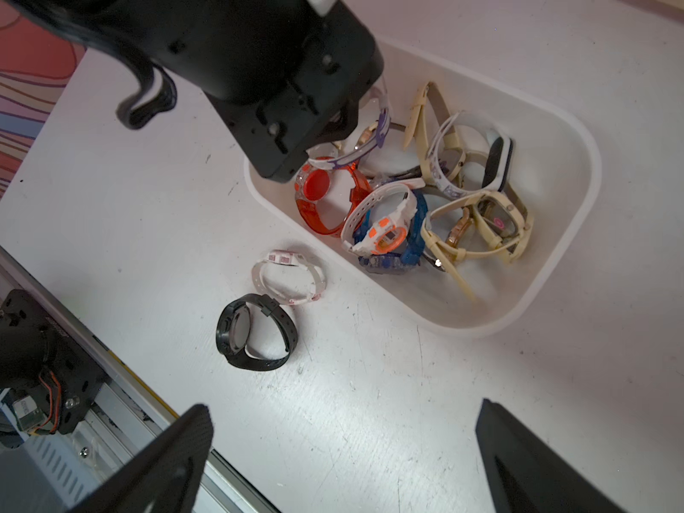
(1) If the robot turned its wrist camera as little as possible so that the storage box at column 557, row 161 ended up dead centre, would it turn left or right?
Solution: Right.
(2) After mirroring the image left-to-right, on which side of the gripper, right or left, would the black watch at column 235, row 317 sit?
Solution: Right.
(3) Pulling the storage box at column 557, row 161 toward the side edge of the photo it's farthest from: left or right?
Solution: Left.
